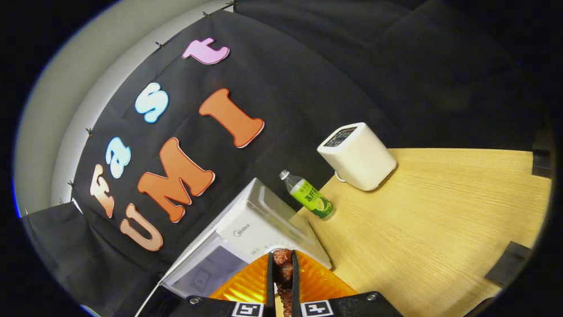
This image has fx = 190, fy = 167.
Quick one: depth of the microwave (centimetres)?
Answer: Around 27.0 centimeters
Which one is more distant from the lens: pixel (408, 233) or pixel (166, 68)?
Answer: Pixel (166, 68)
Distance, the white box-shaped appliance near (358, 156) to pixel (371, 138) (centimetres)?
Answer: Around 6.0 centimeters
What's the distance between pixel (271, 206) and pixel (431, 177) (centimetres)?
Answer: Around 34.7 centimeters
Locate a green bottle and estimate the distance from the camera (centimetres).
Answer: (309, 195), 47.0 centimeters
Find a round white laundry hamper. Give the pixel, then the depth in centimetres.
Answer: Not found
